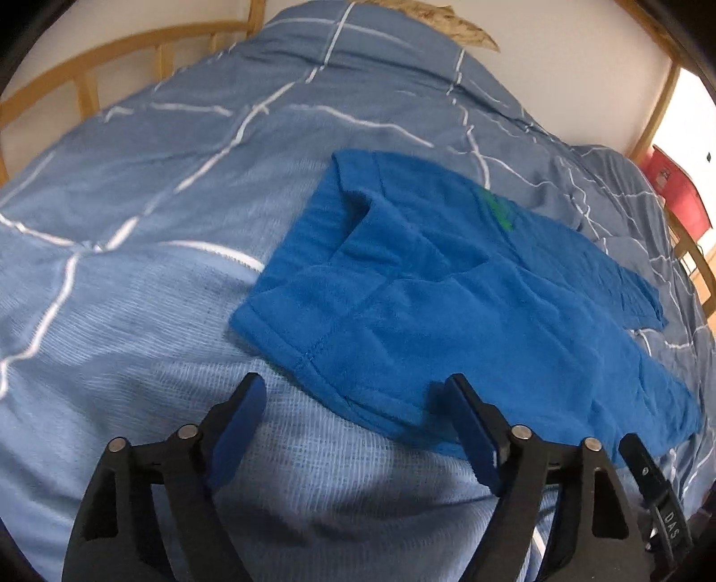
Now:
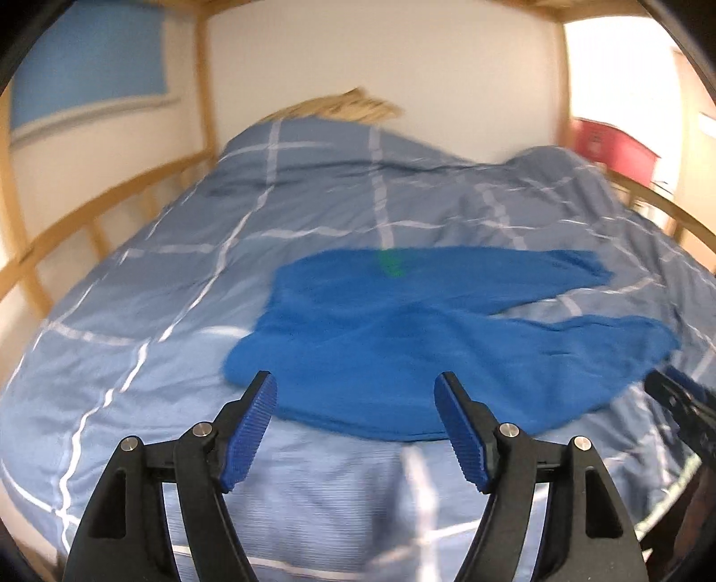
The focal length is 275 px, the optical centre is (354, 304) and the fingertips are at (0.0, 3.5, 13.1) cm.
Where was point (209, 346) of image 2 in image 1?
[193, 280]
